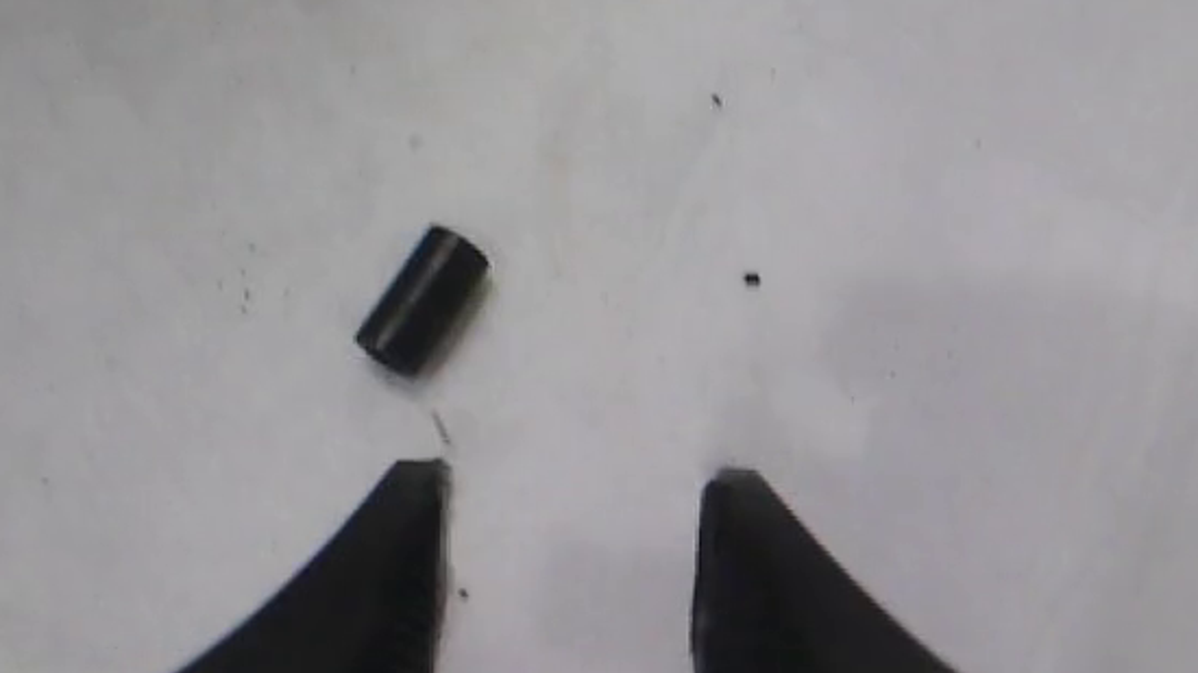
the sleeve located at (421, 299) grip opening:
0.019 m
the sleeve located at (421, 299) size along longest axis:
0.037 m
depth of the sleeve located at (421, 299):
0.260 m
